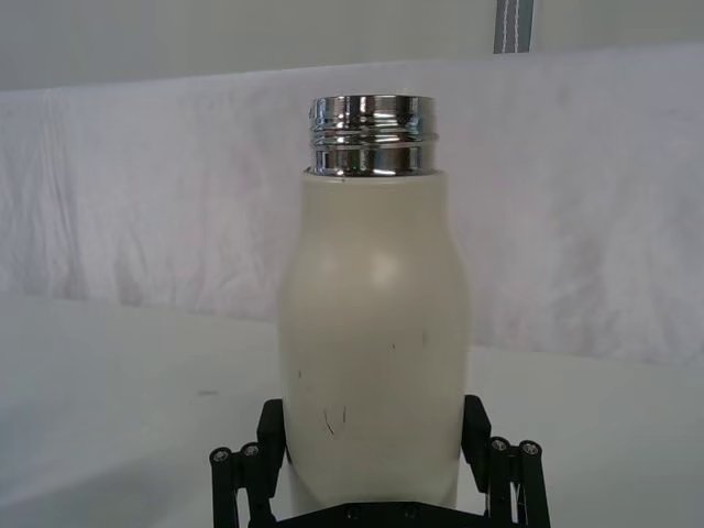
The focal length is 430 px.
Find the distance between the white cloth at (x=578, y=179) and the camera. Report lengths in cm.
approx. 45.8 cm
